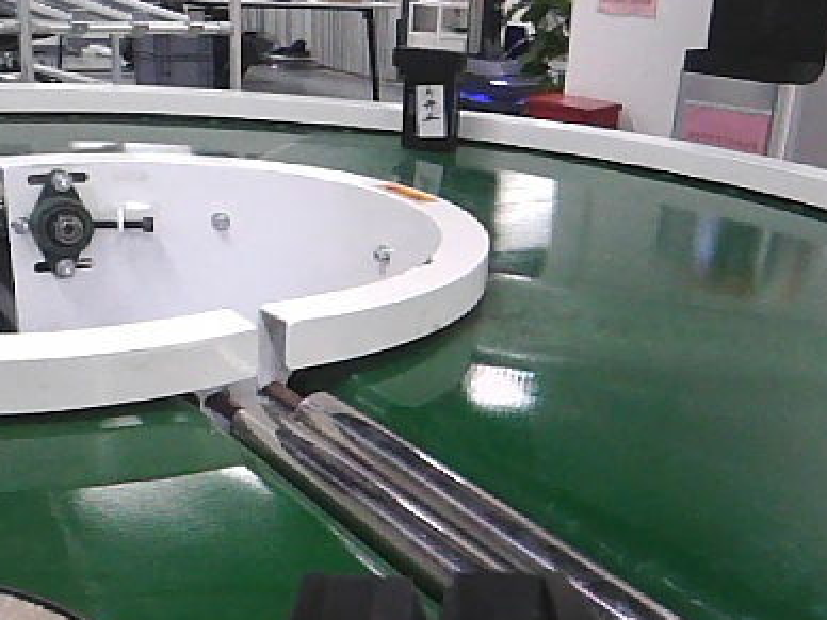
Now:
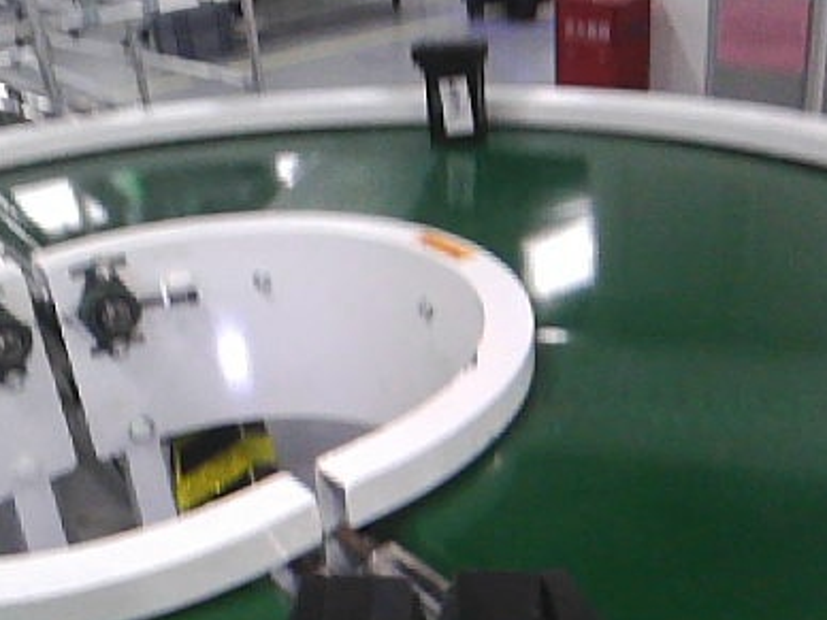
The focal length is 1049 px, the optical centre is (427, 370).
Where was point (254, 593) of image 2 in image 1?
[179, 411]
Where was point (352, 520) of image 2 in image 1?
[288, 364]
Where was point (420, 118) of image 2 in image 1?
[394, 124]
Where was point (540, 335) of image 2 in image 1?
[492, 272]
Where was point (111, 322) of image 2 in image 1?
[62, 238]
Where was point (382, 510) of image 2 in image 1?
[321, 361]
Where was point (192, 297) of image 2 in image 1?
[148, 225]
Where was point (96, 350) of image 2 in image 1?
[41, 268]
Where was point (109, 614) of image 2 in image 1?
[25, 401]
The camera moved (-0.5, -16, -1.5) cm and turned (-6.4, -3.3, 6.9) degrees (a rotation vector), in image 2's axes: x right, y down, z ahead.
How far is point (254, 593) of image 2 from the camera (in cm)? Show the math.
Same point in image 1: (179, 411)
Lens distortion: small
Without the rotation = (179, 411) rotated by (6.4, 3.3, -6.9) degrees = (241, 320)
Shift in y = 320 - 593 = -273 px
Pixels from centre = 320 - 370 = -50 px
Depth = (focal length × move down - pixels from centre × move ahead) / shift = (1049 × (-16) - (-50) × (-1.5)) / (-273) = (-16784 - 75) / (-273) = -16859 / (-273) = 61.8 cm
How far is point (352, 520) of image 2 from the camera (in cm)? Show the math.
Same point in image 1: (288, 364)
Lens distortion: small
Without the rotation = (288, 364) rotated by (6.4, 3.3, -6.9) degrees = (342, 260)
Shift in y = 260 - 520 = -260 px
Pixels from centre = 260 - 370 = -110 px
Depth = (focal length × move down - pixels from centre × move ahead) / shift = (1049 × (-16) - (-110) × (-1.5)) / (-260) = (-16784 - 165) / (-260) = -16949 / (-260) = 65.2 cm
